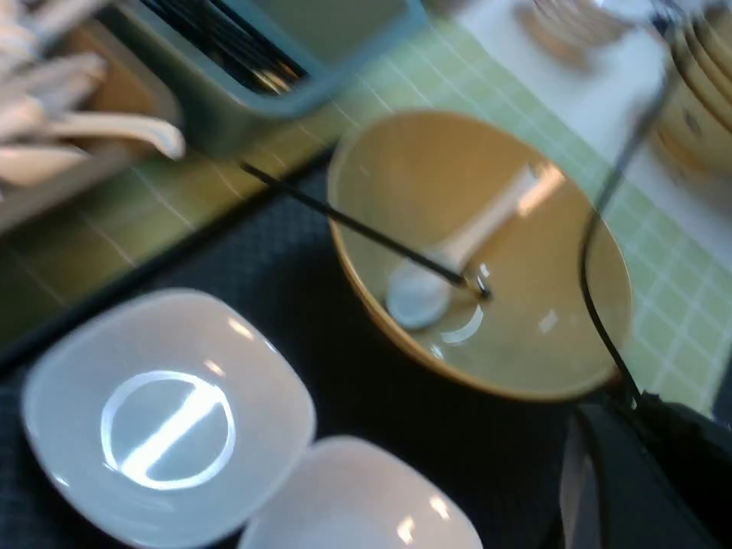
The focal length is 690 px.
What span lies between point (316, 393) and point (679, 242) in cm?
45.6

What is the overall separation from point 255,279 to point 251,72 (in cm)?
19.1

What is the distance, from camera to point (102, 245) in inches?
16.52

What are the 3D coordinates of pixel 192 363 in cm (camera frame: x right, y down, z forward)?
(-9.6, 4.9, 38.1)

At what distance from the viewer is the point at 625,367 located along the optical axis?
20.81 inches

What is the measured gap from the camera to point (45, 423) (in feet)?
1.042

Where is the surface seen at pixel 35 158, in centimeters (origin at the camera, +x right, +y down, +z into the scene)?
(-16.5, -5.8, 34.8)

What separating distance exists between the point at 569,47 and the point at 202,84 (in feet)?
1.791

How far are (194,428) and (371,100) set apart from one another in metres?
0.358

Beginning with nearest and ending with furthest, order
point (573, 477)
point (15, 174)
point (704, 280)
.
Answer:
point (573, 477) < point (15, 174) < point (704, 280)

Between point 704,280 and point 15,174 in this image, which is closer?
point 15,174

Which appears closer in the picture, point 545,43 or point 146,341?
point 146,341

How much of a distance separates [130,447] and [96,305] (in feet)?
0.275

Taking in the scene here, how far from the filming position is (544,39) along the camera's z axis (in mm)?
814

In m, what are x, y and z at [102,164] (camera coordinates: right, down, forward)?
(-0.129, -0.054, 0.339)

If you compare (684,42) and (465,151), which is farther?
(684,42)

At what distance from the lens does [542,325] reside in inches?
18.78

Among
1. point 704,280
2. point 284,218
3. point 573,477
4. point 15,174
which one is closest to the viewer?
point 573,477

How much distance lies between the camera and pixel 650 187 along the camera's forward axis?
2.407 ft

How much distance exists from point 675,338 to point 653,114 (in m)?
0.325

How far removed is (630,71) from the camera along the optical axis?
87.0 centimetres

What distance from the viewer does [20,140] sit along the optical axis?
1.174 ft

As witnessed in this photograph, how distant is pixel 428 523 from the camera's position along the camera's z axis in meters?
0.380
